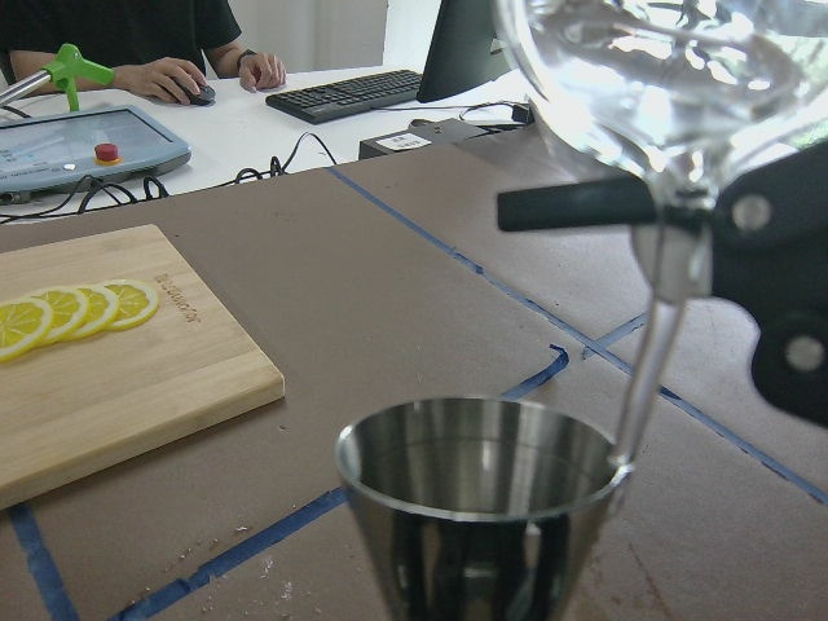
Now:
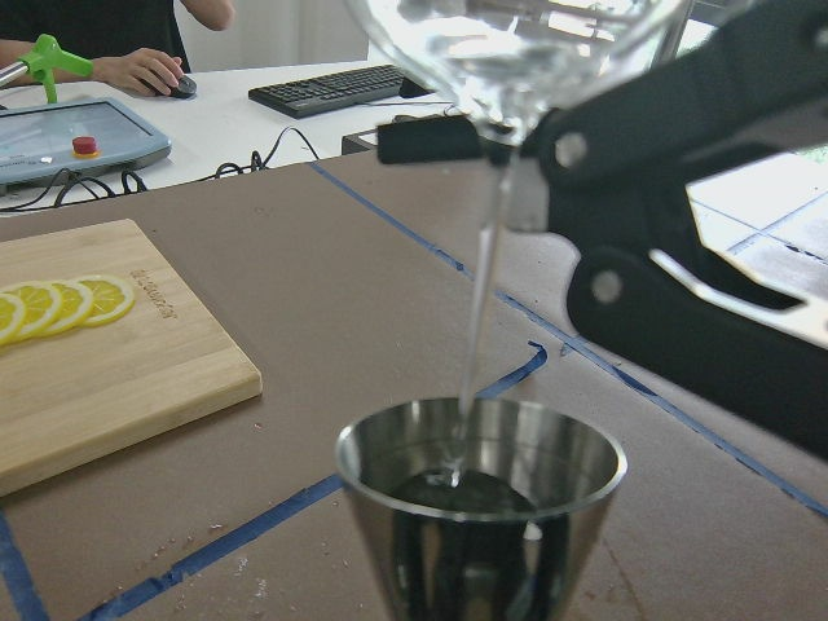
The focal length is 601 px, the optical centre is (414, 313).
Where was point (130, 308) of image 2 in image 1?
[154, 312]
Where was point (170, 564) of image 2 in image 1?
[197, 566]
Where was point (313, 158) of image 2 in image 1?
[331, 163]
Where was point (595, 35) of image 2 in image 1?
moved
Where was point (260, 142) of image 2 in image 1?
[279, 148]
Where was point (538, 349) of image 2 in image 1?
[560, 353]
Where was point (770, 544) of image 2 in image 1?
[798, 549]
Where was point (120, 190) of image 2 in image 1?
[143, 196]
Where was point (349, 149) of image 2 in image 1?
[367, 154]
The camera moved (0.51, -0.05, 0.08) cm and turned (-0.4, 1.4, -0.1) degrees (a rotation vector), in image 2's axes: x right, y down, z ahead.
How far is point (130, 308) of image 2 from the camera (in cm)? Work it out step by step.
Match in image 1: (154, 312)
Lens distortion: small
With the camera's turn undone = (154, 312) rotated by (0.4, -1.4, 0.1) degrees = (136, 307)
Disparity in x = 136 - 130 = 6 px, too small to triangulate
Estimated depth ≈ 42.6 cm
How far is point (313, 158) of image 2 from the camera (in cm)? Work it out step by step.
Match in image 1: (331, 163)
Lens distortion: small
With the camera's turn undone = (331, 163) rotated by (0.4, -1.4, 0.1) degrees = (316, 158)
Disparity in x = 316 - 313 = 3 px, too small to triangulate
Estimated depth ≈ 99.0 cm
